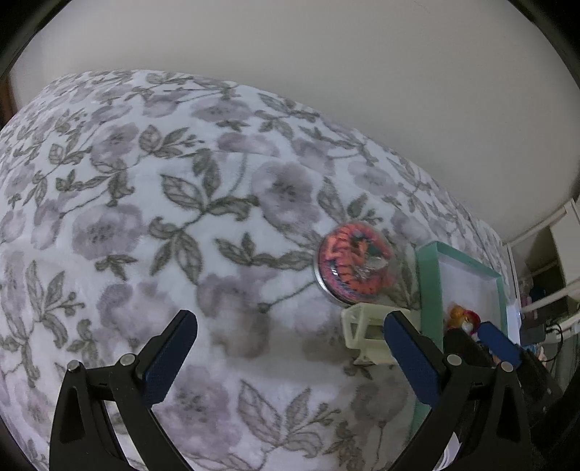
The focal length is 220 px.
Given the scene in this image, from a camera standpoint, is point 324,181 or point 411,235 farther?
point 411,235

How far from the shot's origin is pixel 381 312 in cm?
15.7

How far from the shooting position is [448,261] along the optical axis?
9.49 inches

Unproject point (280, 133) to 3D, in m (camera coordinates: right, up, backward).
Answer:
(-0.011, 0.140, -0.244)

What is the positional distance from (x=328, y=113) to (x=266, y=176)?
19.7 cm

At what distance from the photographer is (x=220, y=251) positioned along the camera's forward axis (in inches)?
6.54

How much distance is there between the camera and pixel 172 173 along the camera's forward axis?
17.8 centimetres

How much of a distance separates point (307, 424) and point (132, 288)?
0.540ft

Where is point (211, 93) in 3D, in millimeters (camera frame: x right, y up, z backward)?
(-109, 220, -245)

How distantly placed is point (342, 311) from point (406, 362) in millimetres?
98

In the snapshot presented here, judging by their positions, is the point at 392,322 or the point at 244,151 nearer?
the point at 392,322

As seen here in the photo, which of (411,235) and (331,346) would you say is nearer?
(331,346)

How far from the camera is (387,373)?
0.166 metres

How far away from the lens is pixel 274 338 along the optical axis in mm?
153

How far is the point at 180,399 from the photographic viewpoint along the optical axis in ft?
0.371

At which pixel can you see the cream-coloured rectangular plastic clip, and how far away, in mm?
(366,334), 154 mm

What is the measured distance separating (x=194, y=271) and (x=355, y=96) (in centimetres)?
32.4

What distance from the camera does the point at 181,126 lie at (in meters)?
0.205
